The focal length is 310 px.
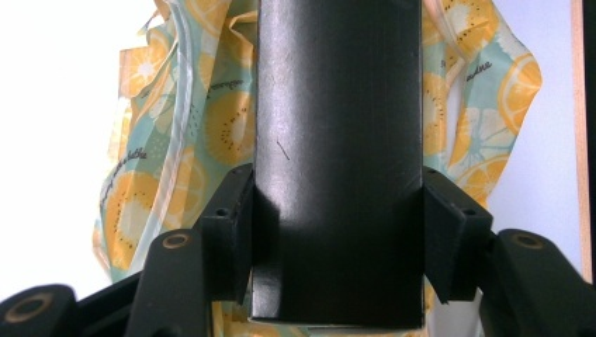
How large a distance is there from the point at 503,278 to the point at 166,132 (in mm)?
149

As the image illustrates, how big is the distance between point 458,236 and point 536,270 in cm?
1.6

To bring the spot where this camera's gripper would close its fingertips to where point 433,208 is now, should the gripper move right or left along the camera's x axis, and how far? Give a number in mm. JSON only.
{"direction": "right", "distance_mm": 27}

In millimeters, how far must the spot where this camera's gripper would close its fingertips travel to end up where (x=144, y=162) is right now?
95

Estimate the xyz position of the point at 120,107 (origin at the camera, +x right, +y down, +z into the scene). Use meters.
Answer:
(-0.127, -0.044, 0.216)

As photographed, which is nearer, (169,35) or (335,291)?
(335,291)

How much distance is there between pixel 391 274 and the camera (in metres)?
0.084

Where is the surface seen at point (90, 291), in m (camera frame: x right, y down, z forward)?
(-0.165, 0.098, 0.240)

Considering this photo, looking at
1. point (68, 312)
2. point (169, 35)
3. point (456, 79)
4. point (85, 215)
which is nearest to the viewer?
point (68, 312)

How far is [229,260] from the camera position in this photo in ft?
0.240

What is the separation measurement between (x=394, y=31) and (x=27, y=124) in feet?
1.010

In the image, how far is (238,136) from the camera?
0.195 metres

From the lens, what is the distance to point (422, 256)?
0.085 m

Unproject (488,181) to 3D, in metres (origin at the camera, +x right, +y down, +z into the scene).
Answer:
(0.112, 0.008, 0.179)

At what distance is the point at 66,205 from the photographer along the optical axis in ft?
0.810

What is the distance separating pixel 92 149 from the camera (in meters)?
0.246

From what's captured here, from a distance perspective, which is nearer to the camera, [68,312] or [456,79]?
[68,312]

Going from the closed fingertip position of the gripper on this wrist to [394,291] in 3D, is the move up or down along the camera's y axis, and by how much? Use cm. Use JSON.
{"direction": "down", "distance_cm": 2.7}

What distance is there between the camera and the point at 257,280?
0.089m

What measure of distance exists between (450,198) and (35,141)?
0.316 m

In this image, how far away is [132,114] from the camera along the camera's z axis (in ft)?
0.587

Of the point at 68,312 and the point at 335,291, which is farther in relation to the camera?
the point at 335,291

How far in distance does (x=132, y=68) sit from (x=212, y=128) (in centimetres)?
7.5

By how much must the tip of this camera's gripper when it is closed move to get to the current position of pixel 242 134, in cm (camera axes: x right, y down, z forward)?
(-4.5, -3.0, 8.2)

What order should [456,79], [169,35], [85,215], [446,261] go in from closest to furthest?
[446,261], [456,79], [169,35], [85,215]

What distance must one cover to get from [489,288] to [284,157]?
2.37 inches

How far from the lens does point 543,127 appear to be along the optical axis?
19.1cm
